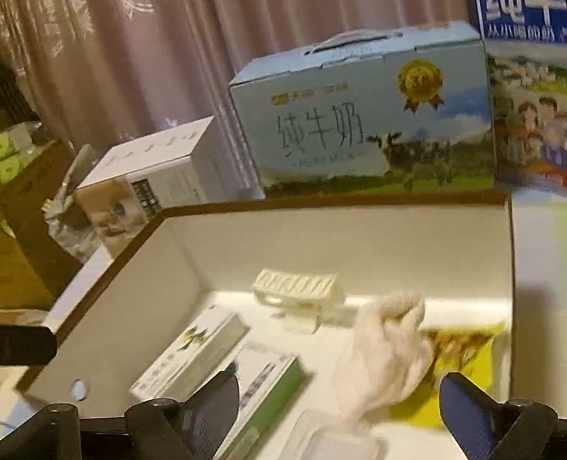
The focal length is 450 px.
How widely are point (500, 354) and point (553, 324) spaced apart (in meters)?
0.07

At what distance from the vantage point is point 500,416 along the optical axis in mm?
87

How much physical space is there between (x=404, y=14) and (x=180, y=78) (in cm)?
79.4

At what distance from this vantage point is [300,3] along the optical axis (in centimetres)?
131.2

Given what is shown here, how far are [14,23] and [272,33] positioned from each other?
114.9 cm

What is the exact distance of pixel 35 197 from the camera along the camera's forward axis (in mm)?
1191

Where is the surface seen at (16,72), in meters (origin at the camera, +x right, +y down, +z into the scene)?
(-1.200, -0.716, 1.720)

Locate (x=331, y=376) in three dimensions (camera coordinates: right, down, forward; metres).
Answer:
(0.039, 0.125, 0.377)

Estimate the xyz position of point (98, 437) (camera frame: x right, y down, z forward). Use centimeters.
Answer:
(-3.9, 4.1, 8.1)

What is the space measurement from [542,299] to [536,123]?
0.718 ft

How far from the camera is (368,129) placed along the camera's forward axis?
487mm

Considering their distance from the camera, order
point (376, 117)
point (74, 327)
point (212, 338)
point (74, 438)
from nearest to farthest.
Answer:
point (74, 438) → point (74, 327) → point (212, 338) → point (376, 117)

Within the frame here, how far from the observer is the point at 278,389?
1.164 ft

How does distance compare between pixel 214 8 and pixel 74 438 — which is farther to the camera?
pixel 214 8

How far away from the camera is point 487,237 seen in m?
0.35

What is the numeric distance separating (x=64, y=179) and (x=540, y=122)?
117.0cm

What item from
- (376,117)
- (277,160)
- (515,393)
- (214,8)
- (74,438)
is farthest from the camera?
(214,8)

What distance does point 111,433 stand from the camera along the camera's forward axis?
83 mm

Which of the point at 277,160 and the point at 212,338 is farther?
the point at 277,160

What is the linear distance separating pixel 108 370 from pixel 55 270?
0.97 m

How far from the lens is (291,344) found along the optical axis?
0.42 m

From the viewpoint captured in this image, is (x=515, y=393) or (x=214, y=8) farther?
(x=214, y=8)

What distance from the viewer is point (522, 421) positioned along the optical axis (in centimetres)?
7.6
